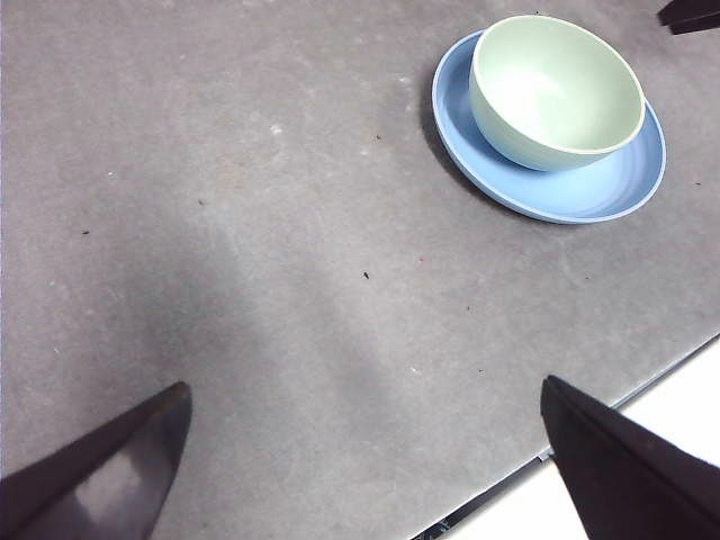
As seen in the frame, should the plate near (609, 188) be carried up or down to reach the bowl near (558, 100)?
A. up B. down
A
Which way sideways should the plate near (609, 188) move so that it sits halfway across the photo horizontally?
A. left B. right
A
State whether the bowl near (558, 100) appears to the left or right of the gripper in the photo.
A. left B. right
B
